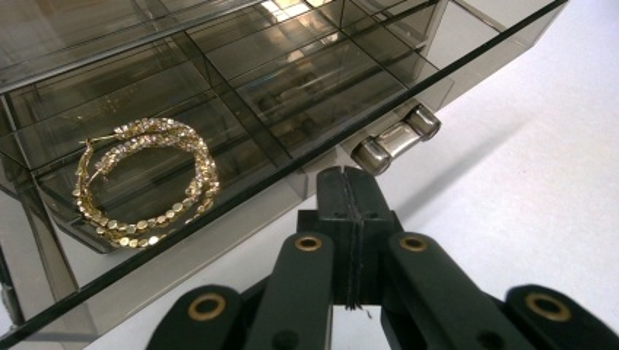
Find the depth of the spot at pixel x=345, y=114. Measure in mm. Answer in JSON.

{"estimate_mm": 218}

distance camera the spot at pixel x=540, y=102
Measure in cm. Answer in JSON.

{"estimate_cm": 24.2}

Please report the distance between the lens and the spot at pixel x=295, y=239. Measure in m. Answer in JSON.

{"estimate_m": 0.073}

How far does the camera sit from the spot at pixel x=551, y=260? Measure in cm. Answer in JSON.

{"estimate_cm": 17.7}

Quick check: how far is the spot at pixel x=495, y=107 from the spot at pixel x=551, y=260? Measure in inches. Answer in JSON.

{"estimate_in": 4.6}

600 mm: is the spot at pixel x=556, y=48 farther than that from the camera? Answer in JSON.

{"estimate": false}

